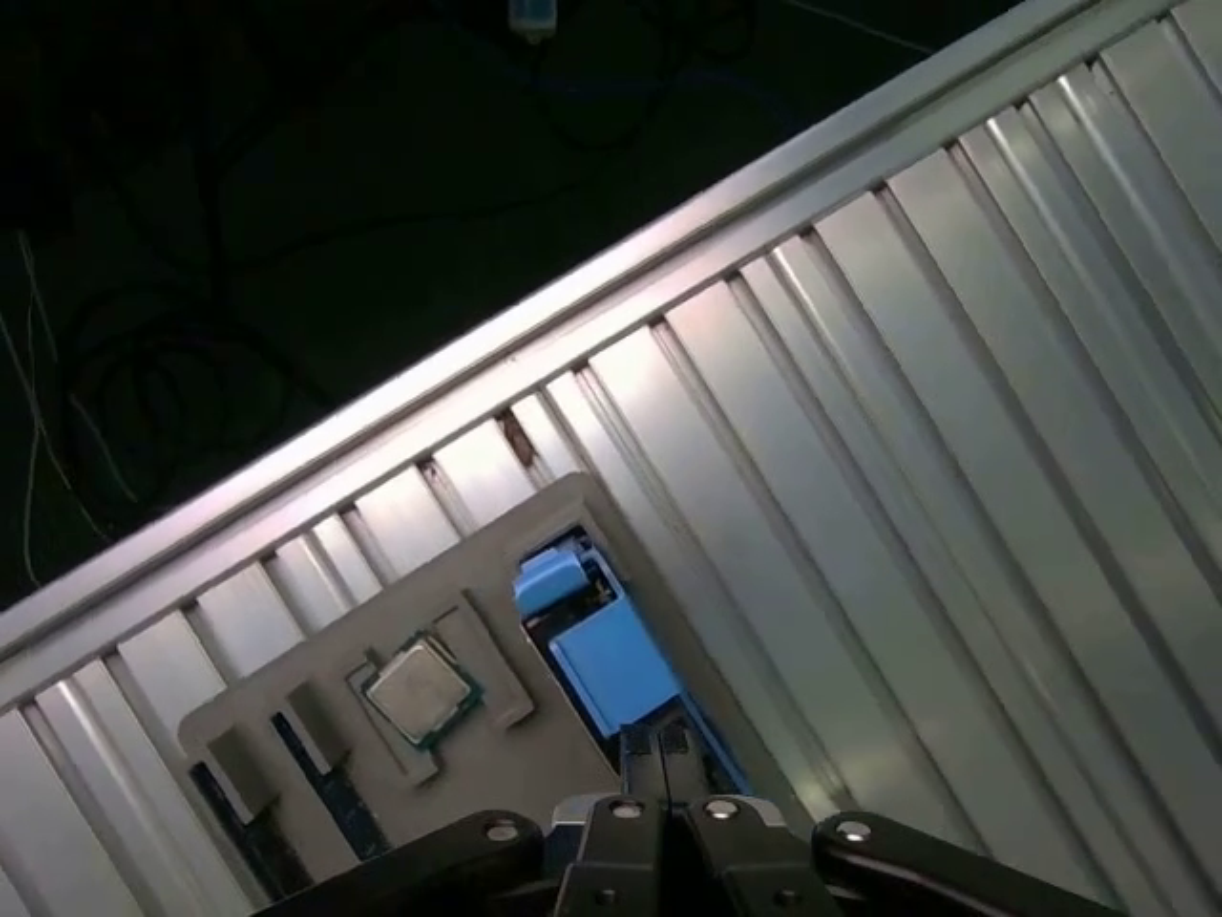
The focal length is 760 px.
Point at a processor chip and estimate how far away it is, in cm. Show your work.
Position in the image: (422, 692)
Opposite edges: (392, 660), (454, 723)
Size in the image = √((454 - 392)² + (723 - 660)²) = 88 px
Actual size ≈ 3.6 cm
Depth = focal length × actual size / size in the image = 760 × 3.6 / 88 = 31.1 cm
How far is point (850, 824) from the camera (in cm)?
10.8
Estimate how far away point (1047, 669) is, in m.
0.34
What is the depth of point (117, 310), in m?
1.14
